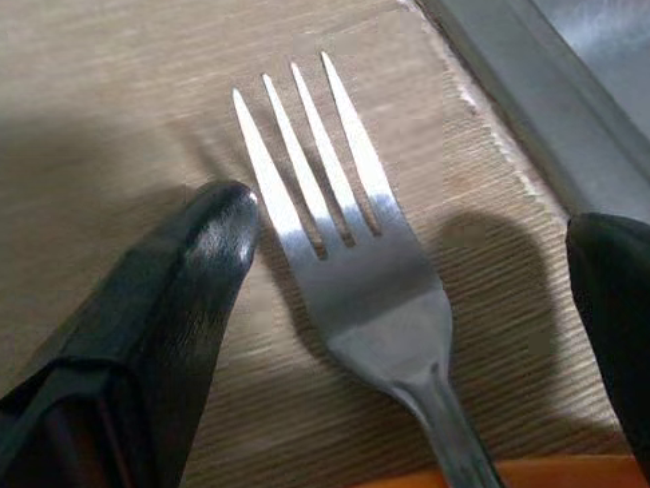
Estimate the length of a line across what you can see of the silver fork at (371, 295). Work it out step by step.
True size ≈ 2.8 cm
Edge pixels: (315, 324), (431, 266)
Size in the image = √((431 − 315)² + (324 − 266)²) = 130 px
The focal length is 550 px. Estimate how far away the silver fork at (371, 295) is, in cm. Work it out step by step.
Distance = focal length × true size ÷ size in the image = 550 × 2.8 ÷ 130 = 11.8 cm
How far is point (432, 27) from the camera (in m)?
0.16
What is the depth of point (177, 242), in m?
0.08
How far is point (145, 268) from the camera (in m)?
0.07
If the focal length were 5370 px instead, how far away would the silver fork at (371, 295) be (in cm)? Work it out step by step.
Distance = focal length × true size ÷ size in the image = 5370 × 2.8 ÷ 130 = 115.7 cm
